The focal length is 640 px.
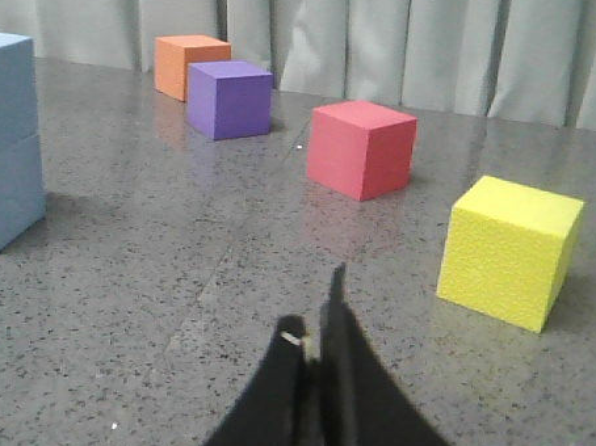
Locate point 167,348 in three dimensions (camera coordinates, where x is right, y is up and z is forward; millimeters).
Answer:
(-63, -60, 318)

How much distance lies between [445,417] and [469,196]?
0.131 meters

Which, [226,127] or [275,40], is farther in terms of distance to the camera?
[275,40]

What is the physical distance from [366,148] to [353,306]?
15.5cm

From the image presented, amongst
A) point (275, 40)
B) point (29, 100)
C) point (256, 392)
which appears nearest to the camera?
point (256, 392)

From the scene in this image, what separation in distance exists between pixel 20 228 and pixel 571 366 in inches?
12.84

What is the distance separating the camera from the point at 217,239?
0.424 metres

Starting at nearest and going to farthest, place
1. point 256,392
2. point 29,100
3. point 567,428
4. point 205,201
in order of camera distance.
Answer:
point 256,392, point 567,428, point 29,100, point 205,201

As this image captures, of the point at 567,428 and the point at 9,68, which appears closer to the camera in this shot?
the point at 567,428

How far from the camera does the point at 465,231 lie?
0.356 metres

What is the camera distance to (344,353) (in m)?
0.097

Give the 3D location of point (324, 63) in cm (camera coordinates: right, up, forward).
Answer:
(3.2, 19.1, 76.6)

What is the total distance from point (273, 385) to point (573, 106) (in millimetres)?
748

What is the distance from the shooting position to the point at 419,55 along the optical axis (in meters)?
0.741

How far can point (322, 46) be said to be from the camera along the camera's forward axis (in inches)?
29.80

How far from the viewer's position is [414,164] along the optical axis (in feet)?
1.915

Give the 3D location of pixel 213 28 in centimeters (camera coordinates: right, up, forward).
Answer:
(-10.3, 23.6, 77.4)

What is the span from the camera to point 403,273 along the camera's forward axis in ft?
1.322

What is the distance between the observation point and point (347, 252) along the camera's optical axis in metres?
0.422

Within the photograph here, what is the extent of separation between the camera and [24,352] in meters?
0.308

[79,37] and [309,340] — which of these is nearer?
[309,340]

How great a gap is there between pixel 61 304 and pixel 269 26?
523mm

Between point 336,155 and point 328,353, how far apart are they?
1.351ft
